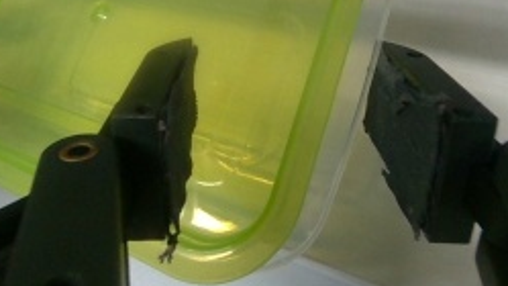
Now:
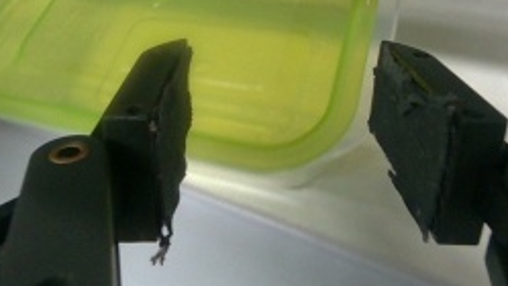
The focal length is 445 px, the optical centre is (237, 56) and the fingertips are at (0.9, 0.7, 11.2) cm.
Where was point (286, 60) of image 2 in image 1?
[258, 60]
